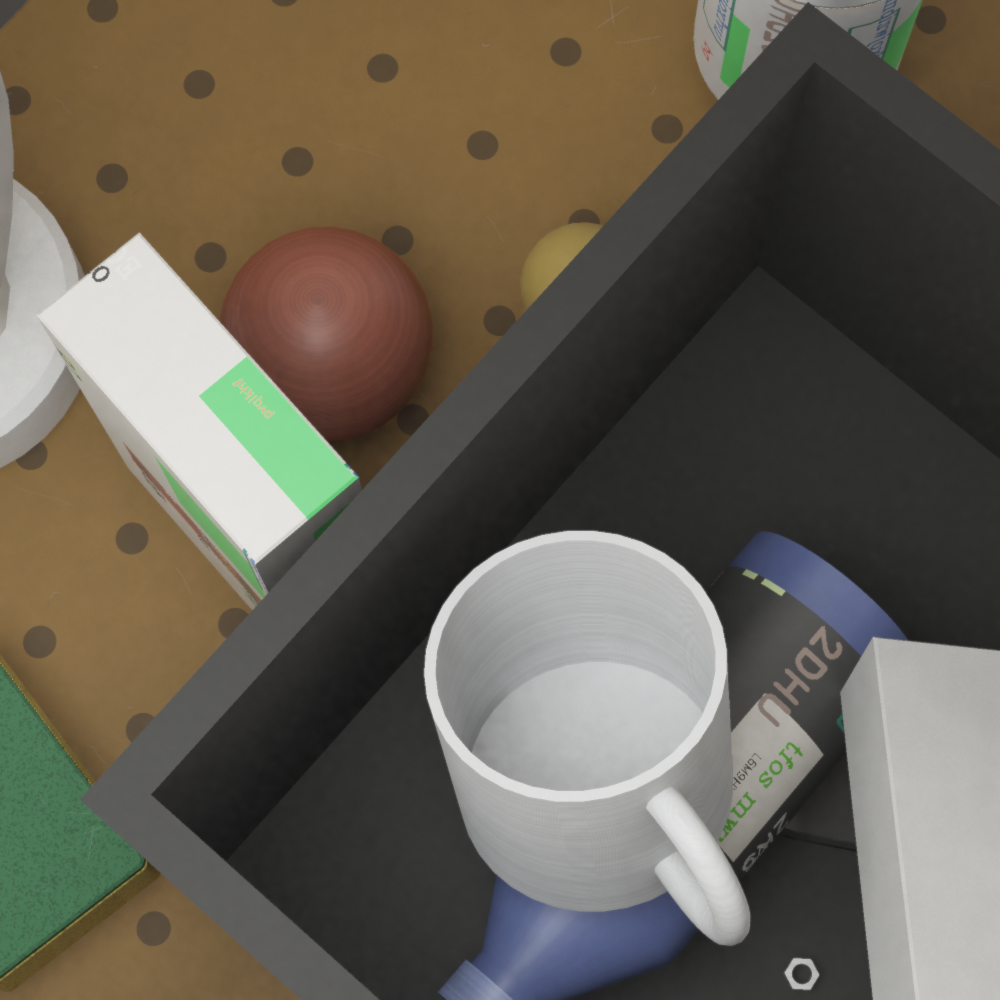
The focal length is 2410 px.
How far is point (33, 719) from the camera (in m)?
0.766
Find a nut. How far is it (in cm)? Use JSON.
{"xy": [812, 974], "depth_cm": 77.4}
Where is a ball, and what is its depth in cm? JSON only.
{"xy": [333, 326], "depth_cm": 76.5}
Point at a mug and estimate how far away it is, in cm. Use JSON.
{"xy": [590, 711], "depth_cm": 72.6}
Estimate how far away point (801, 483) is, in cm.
82.0
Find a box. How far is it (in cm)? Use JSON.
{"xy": [198, 419], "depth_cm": 66.0}
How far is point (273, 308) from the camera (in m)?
0.769
